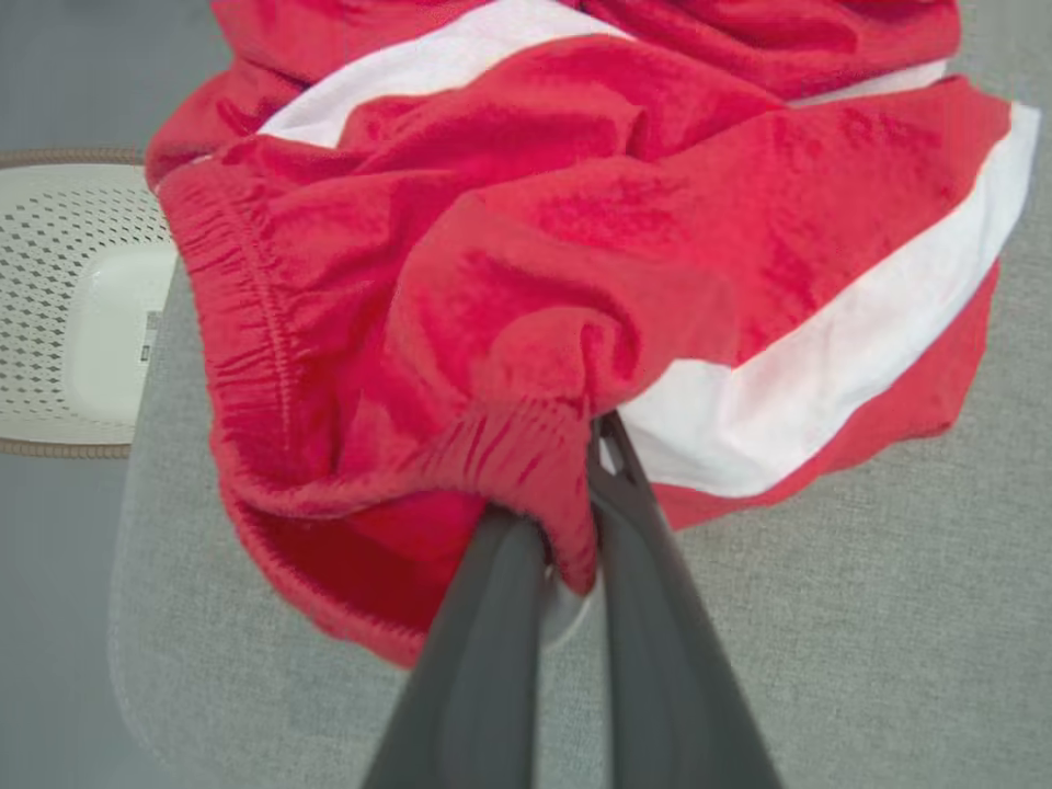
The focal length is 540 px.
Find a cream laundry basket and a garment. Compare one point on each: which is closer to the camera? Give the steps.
Cream laundry basket: at (22, 370), depth ≈ 49.4 cm
Garment: at (542, 212), depth ≈ 14.6 cm
Comparison: 14.6 < 49.4
Closer: garment
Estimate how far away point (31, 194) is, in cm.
45.4
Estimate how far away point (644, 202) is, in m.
0.154
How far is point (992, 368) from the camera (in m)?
0.201
